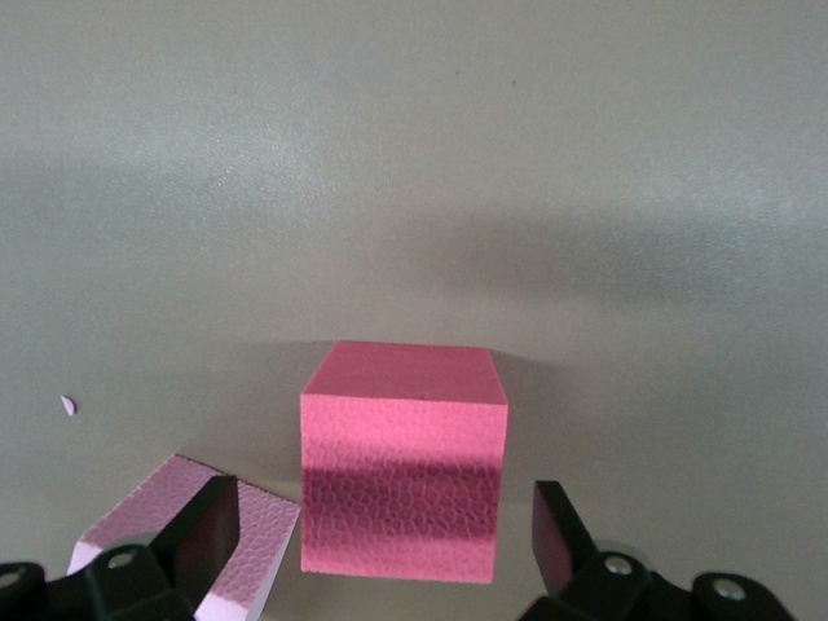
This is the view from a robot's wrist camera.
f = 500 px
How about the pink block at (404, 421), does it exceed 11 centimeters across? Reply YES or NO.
NO
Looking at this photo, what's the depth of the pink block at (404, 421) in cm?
Roughly 14.8 centimeters
